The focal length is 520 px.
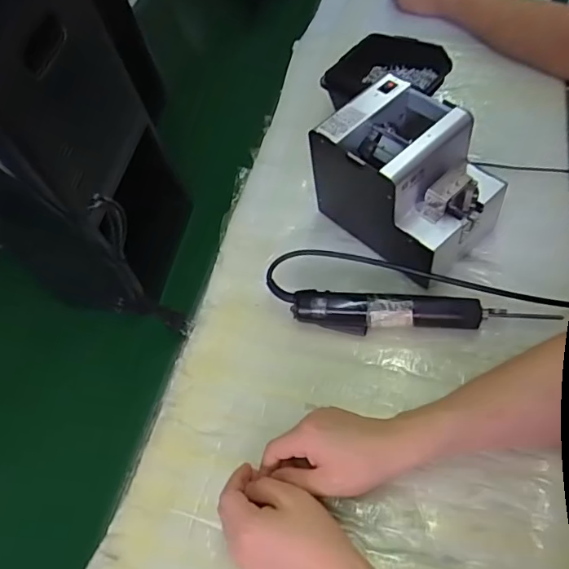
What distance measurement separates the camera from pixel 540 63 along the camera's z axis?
76.8cm

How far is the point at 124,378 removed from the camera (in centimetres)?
75.0

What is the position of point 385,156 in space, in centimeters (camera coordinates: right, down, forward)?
(11.2, -14.3, 57.7)

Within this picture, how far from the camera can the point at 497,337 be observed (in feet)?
1.814

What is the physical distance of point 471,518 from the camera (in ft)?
1.530

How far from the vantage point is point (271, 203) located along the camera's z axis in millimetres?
703

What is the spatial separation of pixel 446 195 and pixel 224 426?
33.7 cm

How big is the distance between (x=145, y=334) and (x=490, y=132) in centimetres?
55.2

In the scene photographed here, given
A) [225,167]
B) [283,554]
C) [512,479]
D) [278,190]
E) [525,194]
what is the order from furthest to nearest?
[225,167], [278,190], [525,194], [512,479], [283,554]

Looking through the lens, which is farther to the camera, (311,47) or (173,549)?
(311,47)

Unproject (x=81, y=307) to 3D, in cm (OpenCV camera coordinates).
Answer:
(-28.1, 3.2, 71.4)

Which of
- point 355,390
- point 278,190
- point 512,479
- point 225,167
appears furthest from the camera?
point 225,167

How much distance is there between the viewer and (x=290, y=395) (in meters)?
0.555

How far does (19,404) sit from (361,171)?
55.7 cm

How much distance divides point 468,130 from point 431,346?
235mm

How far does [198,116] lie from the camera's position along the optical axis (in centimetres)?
160.5

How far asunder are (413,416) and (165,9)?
3.885 feet

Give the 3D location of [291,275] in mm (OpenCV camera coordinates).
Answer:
(8, -11, 605)

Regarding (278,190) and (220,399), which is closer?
(220,399)

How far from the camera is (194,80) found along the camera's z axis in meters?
1.484

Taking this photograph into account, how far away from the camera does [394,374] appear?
0.546m

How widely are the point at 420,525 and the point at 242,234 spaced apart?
1.286 ft

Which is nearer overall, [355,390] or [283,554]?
[283,554]
